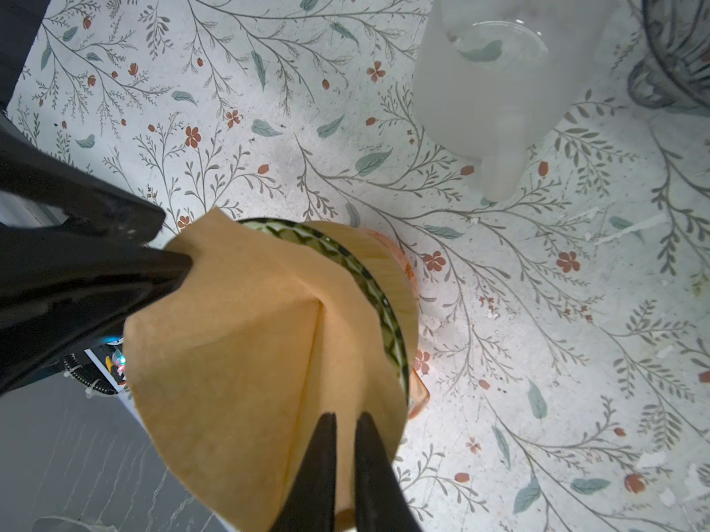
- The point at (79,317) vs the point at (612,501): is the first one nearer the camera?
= yes
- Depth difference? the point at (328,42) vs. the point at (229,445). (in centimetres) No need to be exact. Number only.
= 13
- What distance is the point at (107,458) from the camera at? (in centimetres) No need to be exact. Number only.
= 32
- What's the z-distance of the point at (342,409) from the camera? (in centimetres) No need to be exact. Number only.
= 11
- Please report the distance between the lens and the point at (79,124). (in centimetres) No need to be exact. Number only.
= 31
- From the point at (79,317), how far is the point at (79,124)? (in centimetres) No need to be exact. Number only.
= 36
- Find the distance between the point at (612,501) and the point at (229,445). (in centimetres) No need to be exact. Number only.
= 26
